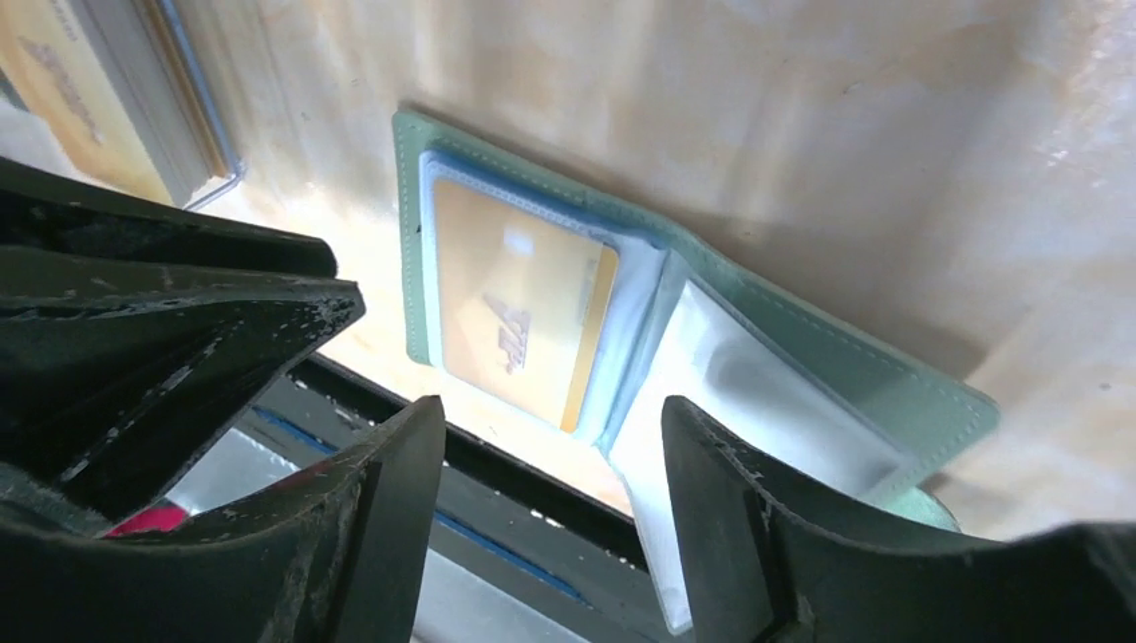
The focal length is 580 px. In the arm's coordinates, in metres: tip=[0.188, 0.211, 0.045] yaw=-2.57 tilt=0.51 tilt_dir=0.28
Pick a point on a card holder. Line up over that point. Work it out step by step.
Card holder: at (831, 363)
Going straight down, the gripper lands at: (597, 343)
Offset right in the image ≈ 0.059 m
Offset up in the image ≈ 0.017 m, ignoring height (the point only appears below the landing spot because of the viewpoint)
Image right, in the arm's axes = (cos(yaw), sin(yaw)) = (cos(-2.57), sin(-2.57)) = (-0.841, -0.541)
Image up, in the arm's axes = (-sin(yaw), cos(yaw)) = (0.541, -0.841)
Move = offset right * image right + offset up * image up = 0.059 * (-0.841, -0.541) + 0.017 * (0.541, -0.841) = (-0.040, -0.046) m
Target = tip + move = (0.188, 0.211) + (-0.040, -0.046) = (0.148, 0.165) m
Length of the move = sqrt((-0.040)^2 + (-0.046)^2) = 0.061 m
Lined up already (within 0.02 m)? 0.061 >= 0.02, so no
